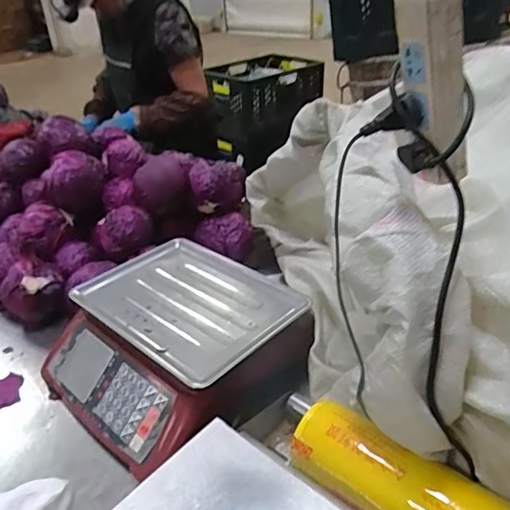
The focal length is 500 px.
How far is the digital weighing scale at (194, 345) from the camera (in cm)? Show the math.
Edges: (77, 420), (303, 295)
Real size ≈ 40.9 cm
Size in the image = √((303 - 77)² + (420 - 295)²) = 258 px
Distance from the camera = focal length × real size / size in the image = 500 × 40.9 / 258 = 79.3 cm
